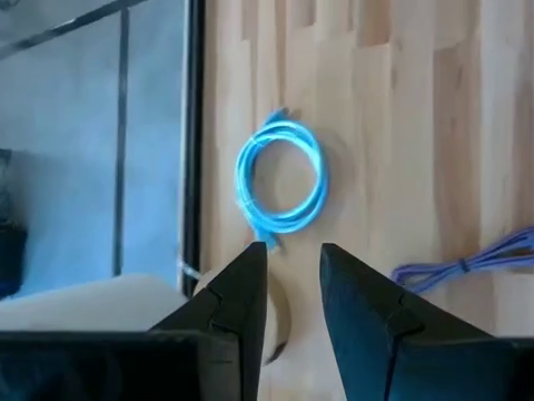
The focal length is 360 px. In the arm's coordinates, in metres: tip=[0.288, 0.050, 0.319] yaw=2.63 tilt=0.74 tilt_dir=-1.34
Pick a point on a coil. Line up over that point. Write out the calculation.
Coil: pixel (283, 183)
Where the gripper would land: (432, 265)
Error right in the image ≈ -0.172 m
Error up in the image ≈ 0.108 m
Image right, in the arm's axes = (cos(yaw), sin(yaw)) = (cos(2.63), sin(2.63)) = (-0.872, 0.490)
Image up, in the arm's axes = (-sin(yaw), cos(yaw)) = (-0.490, -0.872)
Move = error right × image right + error up × image up = -0.172 × (-0.872, 0.490) + 0.108 × (-0.490, -0.872) = (0.097, -0.178) m
Target = tip + move = (0.288, 0.050) + (0.097, -0.178) = (0.385, -0.128) m
Distance to move = √(0.097² + (-0.178)²) = 0.203 m
Lined up to begin with (within 0.02 m)? 0.203 ≥ 0.02, so no
